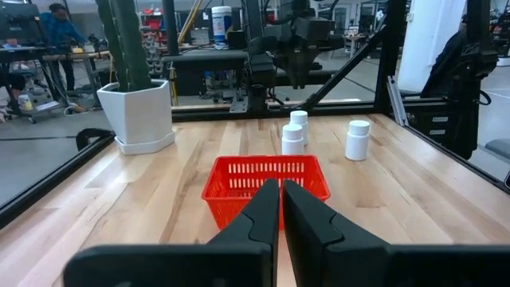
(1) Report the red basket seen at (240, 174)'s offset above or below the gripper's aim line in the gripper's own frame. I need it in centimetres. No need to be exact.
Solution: 12 centimeters down
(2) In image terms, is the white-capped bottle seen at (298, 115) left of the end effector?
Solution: no
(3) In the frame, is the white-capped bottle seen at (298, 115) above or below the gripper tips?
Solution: above
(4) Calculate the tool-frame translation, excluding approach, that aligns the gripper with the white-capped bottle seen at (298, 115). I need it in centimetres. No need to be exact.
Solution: 7 centimeters right; 6 centimeters down
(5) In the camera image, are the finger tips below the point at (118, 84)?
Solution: yes
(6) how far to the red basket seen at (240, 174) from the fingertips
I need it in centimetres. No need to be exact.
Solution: 29 centimeters
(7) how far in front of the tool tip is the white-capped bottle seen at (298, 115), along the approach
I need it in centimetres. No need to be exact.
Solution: 42 centimeters
